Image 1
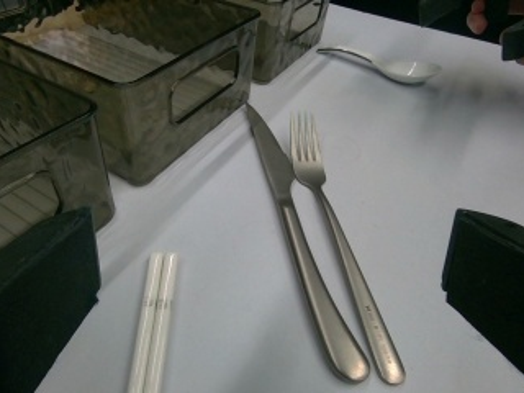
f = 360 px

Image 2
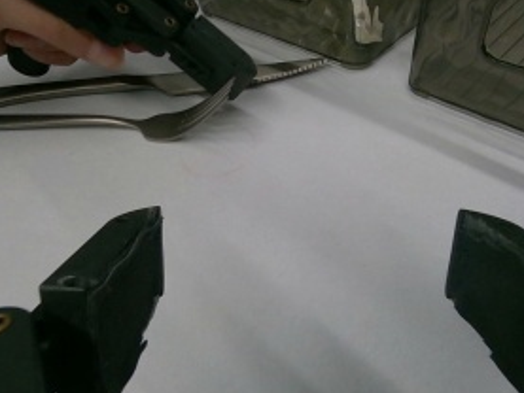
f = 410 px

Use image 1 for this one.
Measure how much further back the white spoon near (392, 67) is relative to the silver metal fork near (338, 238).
about 168 millimeters
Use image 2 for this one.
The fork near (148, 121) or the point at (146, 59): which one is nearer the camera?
the fork near (148, 121)
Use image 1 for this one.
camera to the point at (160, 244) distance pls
about 211 millimeters
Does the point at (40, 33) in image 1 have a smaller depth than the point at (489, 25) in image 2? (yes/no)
no
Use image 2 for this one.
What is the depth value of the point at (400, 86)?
about 222 millimeters
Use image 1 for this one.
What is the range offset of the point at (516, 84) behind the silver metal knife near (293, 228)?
about 195 millimeters
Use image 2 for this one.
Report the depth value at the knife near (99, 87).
about 257 millimeters
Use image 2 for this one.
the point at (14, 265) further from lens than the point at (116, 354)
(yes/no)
yes
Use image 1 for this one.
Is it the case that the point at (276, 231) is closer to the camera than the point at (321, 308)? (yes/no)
no
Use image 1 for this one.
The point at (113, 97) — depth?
about 190 millimeters
